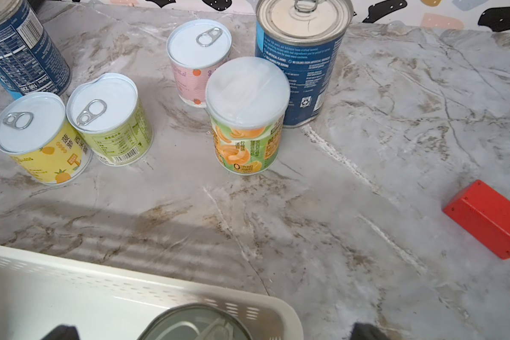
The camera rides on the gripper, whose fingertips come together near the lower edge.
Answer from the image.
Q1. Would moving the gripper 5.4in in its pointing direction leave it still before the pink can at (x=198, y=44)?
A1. Yes

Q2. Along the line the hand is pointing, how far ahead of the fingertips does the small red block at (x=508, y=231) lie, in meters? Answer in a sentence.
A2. Along the gripper's pointing direction, the small red block at (x=508, y=231) lies ahead of the fingertips by 0.132m.

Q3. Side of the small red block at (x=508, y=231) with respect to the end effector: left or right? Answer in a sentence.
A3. To reach the small red block at (x=508, y=231), the hand has to go right.

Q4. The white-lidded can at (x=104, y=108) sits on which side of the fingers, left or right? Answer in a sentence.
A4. From the hand's current position, the white-lidded can at (x=104, y=108) is to the left.

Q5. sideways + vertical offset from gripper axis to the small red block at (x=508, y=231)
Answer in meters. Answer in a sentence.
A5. In the gripper's own frame, pointing the fingers straight at the small red block at (x=508, y=231) calls for a shift of 0.240m right and 0.057m down.

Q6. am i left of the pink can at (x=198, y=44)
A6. No

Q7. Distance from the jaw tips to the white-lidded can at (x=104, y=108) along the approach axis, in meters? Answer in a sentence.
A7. Ignoring sideways offset, the white-lidded can at (x=104, y=108) is ahead of the fingertips along the gripper's pointing direction by 0.228m.

